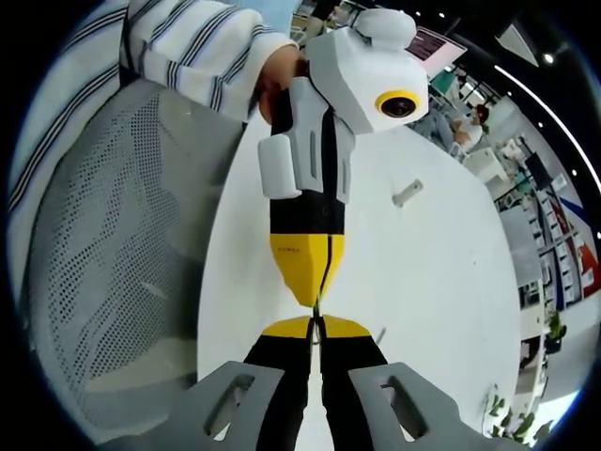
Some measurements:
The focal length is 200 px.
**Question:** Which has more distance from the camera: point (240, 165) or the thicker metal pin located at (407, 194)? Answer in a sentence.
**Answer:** Of the thicker metal pin located at (407, 194) and point (240, 165), the one sitting further away is the thicker metal pin located at (407, 194).

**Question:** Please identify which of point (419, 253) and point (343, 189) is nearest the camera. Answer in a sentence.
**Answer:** Looking at point (419, 253) and point (343, 189), the camera sits closer to point (343, 189).

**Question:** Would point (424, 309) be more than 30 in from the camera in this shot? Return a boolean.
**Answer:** False

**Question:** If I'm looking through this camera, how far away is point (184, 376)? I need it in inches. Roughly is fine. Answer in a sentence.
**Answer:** Point (184, 376) has a depth from the camera of 5 in.

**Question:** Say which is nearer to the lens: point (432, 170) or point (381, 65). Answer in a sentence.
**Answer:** Out of point (432, 170) and point (381, 65), closest to the camera is point (381, 65).

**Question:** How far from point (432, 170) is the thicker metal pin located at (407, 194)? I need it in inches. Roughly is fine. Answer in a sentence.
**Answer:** Between the thicker metal pin located at (407, 194) and point (432, 170), the distance is 11 in.

